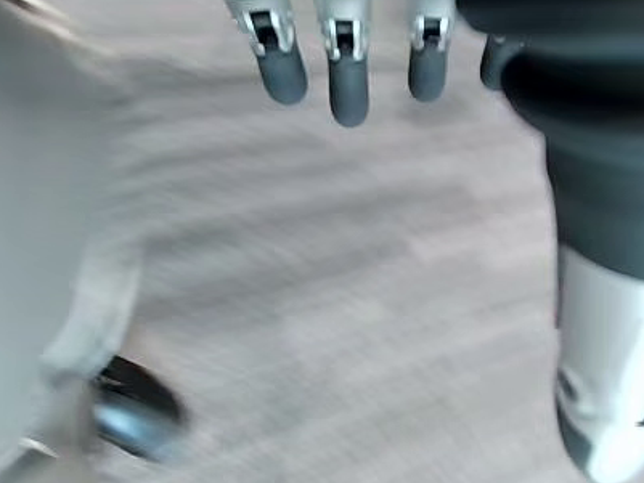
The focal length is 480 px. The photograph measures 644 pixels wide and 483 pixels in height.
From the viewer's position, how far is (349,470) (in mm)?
636

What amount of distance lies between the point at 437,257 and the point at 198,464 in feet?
1.210

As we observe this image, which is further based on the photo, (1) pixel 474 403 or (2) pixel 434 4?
(1) pixel 474 403

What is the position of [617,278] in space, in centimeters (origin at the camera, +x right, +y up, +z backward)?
(5.2, -0.7, -8.0)

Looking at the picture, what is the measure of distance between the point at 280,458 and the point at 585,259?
1.946 feet

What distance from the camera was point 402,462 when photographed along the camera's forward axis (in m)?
0.654

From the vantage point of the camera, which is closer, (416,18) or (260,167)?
(416,18)

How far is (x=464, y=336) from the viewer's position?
0.664 metres

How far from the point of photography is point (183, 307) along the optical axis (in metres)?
0.572

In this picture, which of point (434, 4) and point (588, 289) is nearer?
point (588, 289)

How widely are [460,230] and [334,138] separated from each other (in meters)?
0.213

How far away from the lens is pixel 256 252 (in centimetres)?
58.5

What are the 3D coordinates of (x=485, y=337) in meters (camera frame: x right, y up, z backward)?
(0.231, -0.135, -0.673)

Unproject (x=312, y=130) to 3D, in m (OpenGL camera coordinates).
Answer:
(-0.011, 0.135, -0.590)

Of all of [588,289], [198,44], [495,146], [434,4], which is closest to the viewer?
[588,289]

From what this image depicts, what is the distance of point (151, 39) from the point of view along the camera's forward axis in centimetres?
54.1

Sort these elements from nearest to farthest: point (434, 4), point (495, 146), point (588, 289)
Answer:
point (588, 289), point (434, 4), point (495, 146)

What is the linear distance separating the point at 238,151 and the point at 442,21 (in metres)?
0.440

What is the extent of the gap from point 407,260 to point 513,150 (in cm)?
22.6

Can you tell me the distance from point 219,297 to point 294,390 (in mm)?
145

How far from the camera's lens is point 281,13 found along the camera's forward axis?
0.146 meters

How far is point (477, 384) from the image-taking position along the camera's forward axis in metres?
0.675

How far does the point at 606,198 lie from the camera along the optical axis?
5.2cm
